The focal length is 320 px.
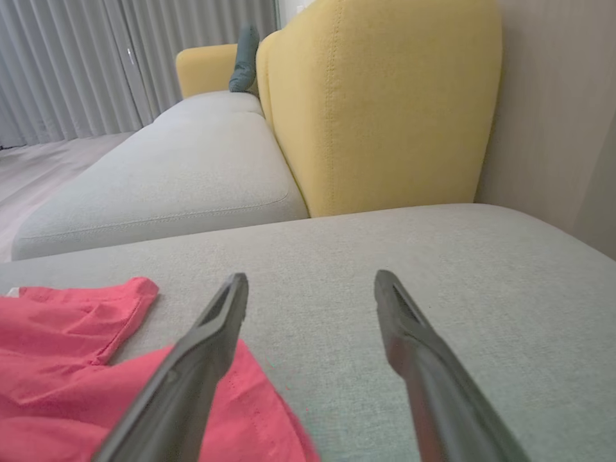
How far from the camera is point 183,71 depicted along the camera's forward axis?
2571 mm

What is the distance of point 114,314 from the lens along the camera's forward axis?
246 mm

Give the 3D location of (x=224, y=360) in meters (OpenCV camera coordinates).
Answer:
(-0.023, 0.036, 0.084)

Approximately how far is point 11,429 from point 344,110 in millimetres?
496

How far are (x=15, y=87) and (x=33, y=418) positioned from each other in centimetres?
425.2

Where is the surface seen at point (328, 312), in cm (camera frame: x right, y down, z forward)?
(1.7, 6.7, 25.5)

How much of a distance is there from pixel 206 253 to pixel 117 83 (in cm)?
373.0

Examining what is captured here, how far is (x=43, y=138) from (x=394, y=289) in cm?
438.3

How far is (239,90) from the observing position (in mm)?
2245

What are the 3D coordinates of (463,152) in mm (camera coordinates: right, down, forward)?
(264, -133, 547)

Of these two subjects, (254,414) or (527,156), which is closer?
(254,414)

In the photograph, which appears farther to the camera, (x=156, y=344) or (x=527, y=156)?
(x=527, y=156)

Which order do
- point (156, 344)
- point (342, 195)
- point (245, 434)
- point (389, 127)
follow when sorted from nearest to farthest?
point (245, 434)
point (156, 344)
point (389, 127)
point (342, 195)

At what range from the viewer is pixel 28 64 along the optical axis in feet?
9.919

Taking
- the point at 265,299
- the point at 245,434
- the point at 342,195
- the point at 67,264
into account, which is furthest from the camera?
the point at 342,195

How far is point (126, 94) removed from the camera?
10.833 ft

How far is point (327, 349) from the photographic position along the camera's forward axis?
0.222 metres

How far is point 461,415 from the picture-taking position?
5.7 cm

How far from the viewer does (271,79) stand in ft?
4.261

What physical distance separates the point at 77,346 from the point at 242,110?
60.28 inches

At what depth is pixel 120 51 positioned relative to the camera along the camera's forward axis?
314.4 centimetres

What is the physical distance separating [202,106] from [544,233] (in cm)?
176.4
